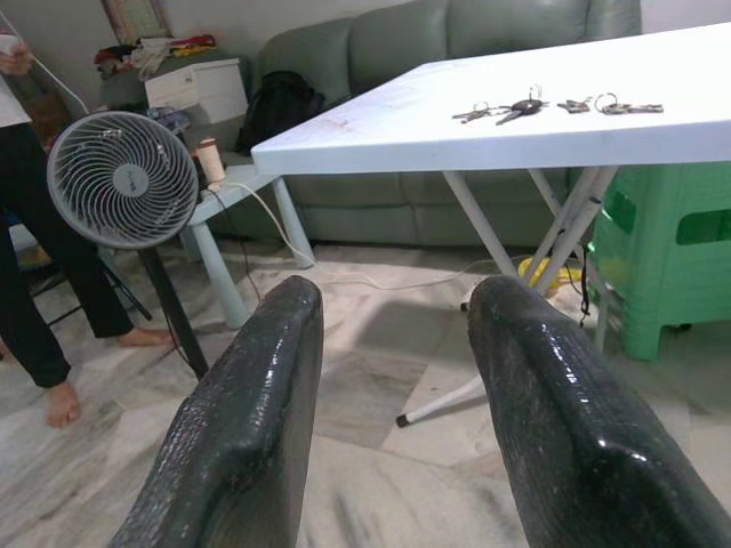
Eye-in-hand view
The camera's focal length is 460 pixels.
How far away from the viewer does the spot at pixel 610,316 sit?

Approx. 45.5 inches

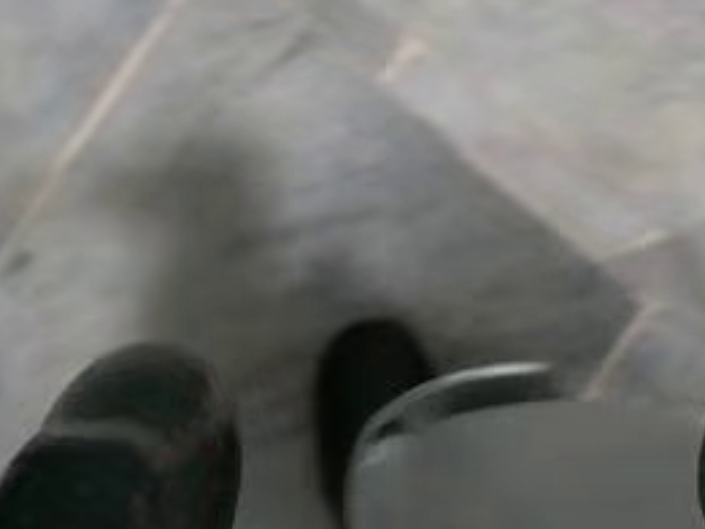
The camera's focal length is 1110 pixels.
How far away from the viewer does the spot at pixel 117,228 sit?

Approx. 24.7 inches

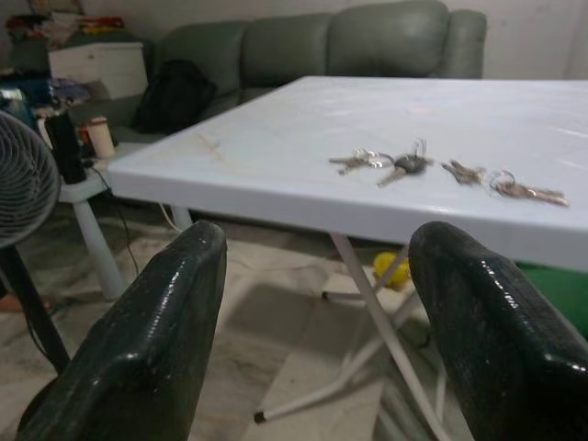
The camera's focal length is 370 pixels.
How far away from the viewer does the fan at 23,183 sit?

Approx. 27.1 inches

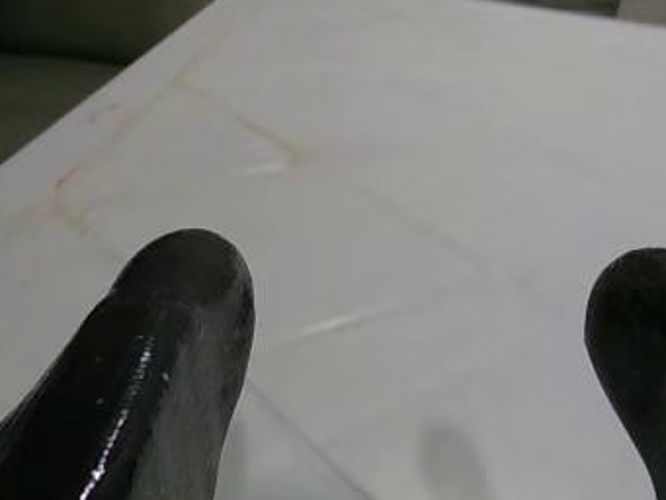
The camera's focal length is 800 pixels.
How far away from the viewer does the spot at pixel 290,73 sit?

Approx. 17.0 inches

